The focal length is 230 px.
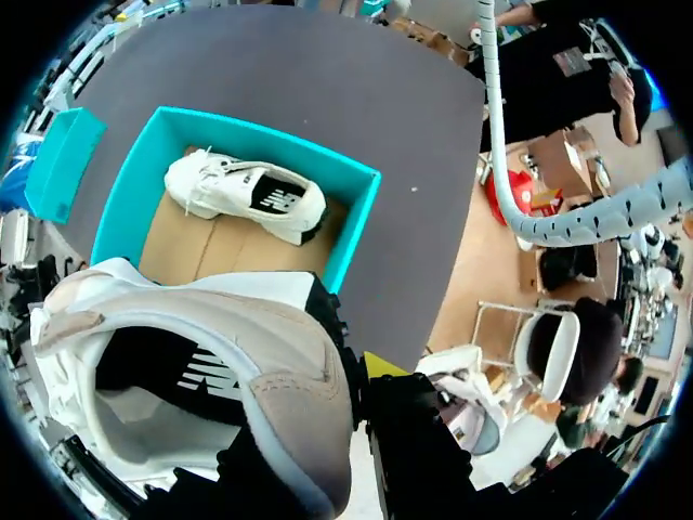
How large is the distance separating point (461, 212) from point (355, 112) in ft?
1.014

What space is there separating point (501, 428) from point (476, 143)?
3.465 ft

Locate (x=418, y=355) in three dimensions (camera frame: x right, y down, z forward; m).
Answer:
(0.148, 0.182, 0.419)

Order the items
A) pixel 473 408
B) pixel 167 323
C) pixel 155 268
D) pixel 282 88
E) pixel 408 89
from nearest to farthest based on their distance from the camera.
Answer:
1. pixel 167 323
2. pixel 155 268
3. pixel 282 88
4. pixel 408 89
5. pixel 473 408

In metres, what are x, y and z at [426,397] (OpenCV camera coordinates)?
(0.030, 0.048, 0.070)

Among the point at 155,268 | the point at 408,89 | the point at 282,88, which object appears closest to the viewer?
the point at 155,268

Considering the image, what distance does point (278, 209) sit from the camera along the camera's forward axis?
1.073ft

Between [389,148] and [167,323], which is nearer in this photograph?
[167,323]

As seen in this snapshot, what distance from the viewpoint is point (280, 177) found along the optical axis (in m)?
0.304

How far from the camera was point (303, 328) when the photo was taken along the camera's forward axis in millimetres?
85

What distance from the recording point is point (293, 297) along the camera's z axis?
11.4 centimetres

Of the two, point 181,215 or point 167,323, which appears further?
point 181,215

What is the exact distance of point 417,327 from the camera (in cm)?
41.8

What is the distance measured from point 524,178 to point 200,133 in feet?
5.706

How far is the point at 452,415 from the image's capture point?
2.492ft

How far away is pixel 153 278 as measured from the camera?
320mm

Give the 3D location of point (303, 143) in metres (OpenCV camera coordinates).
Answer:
(-0.049, -0.145, 0.243)

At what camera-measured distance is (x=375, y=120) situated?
405 mm

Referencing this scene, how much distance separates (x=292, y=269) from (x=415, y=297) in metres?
0.230

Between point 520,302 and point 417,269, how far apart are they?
162.2cm

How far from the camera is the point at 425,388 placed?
0.075 meters

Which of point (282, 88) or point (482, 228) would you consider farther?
point (482, 228)

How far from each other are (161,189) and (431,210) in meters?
0.534
